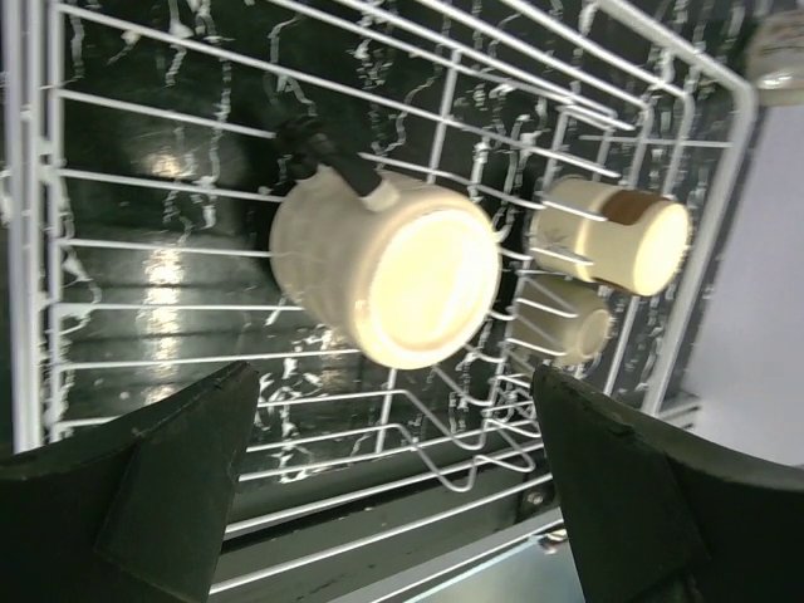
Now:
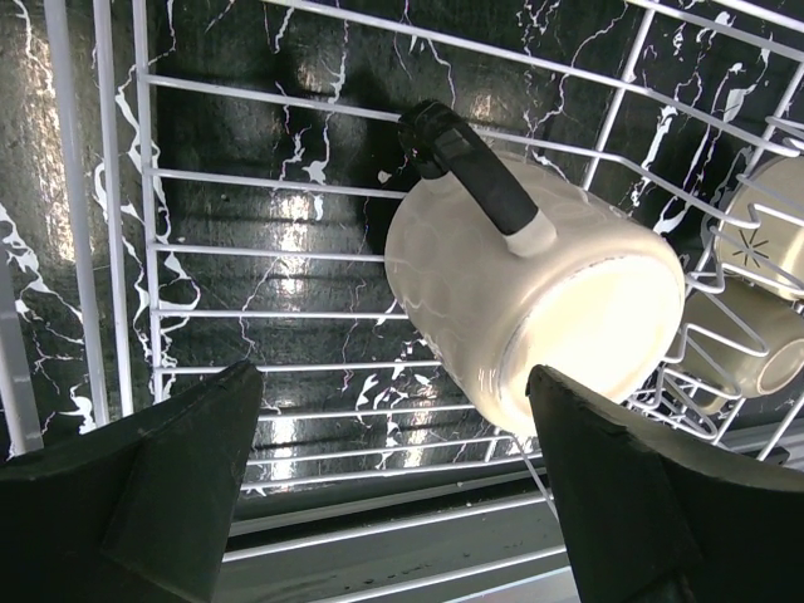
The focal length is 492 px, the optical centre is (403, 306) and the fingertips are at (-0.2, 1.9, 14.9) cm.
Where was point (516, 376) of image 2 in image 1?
[384, 309]
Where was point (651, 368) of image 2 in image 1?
[482, 314]
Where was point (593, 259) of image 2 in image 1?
[426, 210]
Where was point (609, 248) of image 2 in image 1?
[437, 203]
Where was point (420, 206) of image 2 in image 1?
[296, 204]
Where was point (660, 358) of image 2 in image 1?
[488, 307]
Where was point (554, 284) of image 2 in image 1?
[400, 227]
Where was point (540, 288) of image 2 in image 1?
[390, 231]
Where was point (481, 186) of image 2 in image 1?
[342, 164]
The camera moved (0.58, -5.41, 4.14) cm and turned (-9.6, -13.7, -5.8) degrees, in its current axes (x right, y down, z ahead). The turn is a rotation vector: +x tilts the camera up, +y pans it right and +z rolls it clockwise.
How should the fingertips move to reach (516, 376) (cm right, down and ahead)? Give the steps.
Same point in image 1: (384, 309)
Lens distortion: small
Corrected for the turn = (384, 309) rotated by (9.6, 13.7, 5.8) degrees = (508, 229)
Parallax in y = 229 - 376 = -147 px
Pixels from centre = 229 - 306 = -77 px
Depth = (focal length × move down - pixels from centre × move ahead) / parallax = (492 × (-5.41) - (-77) × 4.14) / (-147) = (-2661.72 - (-318.78)) / (-147) = -2342.94 / (-147) = 15.9 cm
Right of the camera = (x - centre x) × depth / focal length = (516 - 403) × 15.9 / 492 = 3.7 cm
Down from the camera = (y - centre y) × depth / focal length = (376 - 306) × 15.9 / 492 = 2.3 cm
From the fingertips = (right, down, depth) - fingertips = (3.7, 2.3, 15.9) - (-0.2, 1.9, 14.9) = (3.9, 0.4, 1.0) cm
Between the fingers? maybe
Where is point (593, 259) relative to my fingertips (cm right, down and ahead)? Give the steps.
Same point in image 1: (426, 210)
Lens distortion: small
Corrected for the turn = (426, 210) rotated by (9.6, 13.7, 5.8) degrees = (567, 123)
Parallax in y = 123 - 259 = -136 px
Pixels from centre = 123 - 306 = -183 px
Depth = (focal length × move down - pixels from centre × move ahead) / parallax = (492 × (-5.41) - (-183) × 4.14) / (-136) = (-2661.72 - (-757.62)) / (-136) = -1904.1 / (-136) = 14.0 cm
Right of the camera = (x - centre x) × depth / focal length = (593 - 403) × 14.0 / 492 = 5.4 cm
Down from the camera = (y - centre y) × depth / focal length = (259 - 306) × 14.0 / 492 = -1.3 cm
From the fingertips = (right, down, depth) - fingertips = (5.4, -1.3, 14.0) - (-0.2, 1.9, 14.9) = (5.6, -3.2, -0.9) cm
Between the fingers? no
